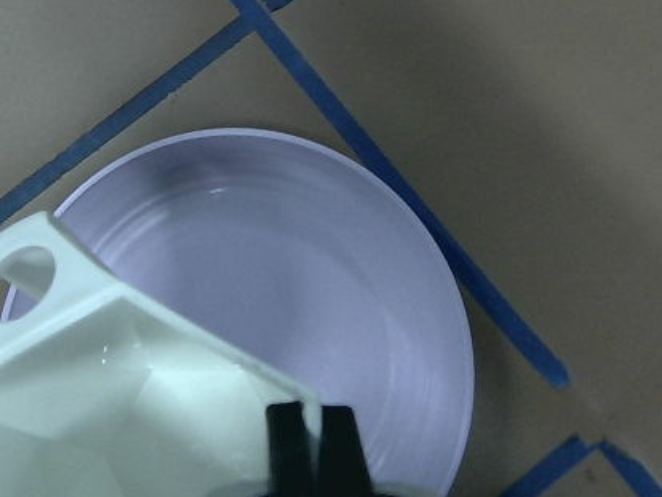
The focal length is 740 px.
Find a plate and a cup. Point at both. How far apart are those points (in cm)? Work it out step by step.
Plate: at (303, 270), depth: about 33.2 cm
Cup: at (96, 414), depth: about 19.9 cm
Gap across the image: about 6.6 cm
Depth gap = 33.2 - 19.9 = 13.3 cm
Distance = sqrt(gap across the image^2 + depth gap^2) = sqrt(6.6^2 + 13.3^2) = 14.8 cm
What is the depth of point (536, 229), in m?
0.33
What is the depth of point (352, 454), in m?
0.13
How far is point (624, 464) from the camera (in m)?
0.31
